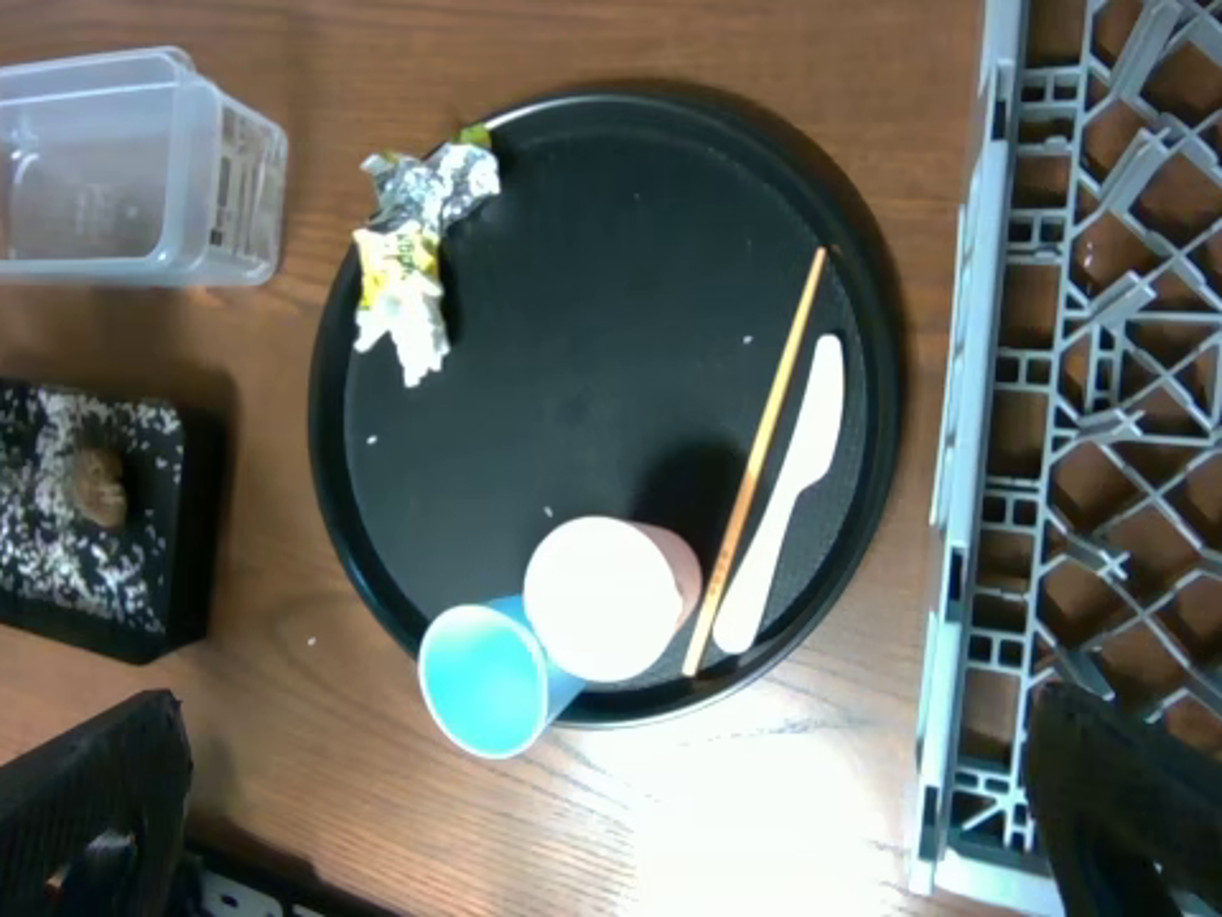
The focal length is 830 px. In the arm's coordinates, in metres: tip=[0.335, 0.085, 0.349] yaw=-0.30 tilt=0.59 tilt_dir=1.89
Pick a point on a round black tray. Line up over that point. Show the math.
Round black tray: pixel (622, 268)
Where the gripper would land: (859, 551)
Offset right in the image ≈ -0.130 m
Offset up in the image ≈ 0.158 m
Image right, in the arm's axes = (cos(yaw), sin(yaw)) = (cos(-0.30), sin(-0.30)) = (0.955, -0.296)
Image up, in the arm's axes = (-sin(yaw), cos(yaw)) = (0.296, 0.955)
Move = offset right * image right + offset up * image up = -0.130 * (0.955, -0.296) + 0.158 * (0.296, 0.955) = (-0.077, 0.189) m
New position = tip + move = (0.335, 0.085) + (-0.077, 0.189) = (0.258, 0.274) m
Length of the move = sqrt((-0.077)^2 + 0.189^2) = 0.204 m
Lined up to begin with (within 0.02 m)? 0.204 >= 0.02, so no
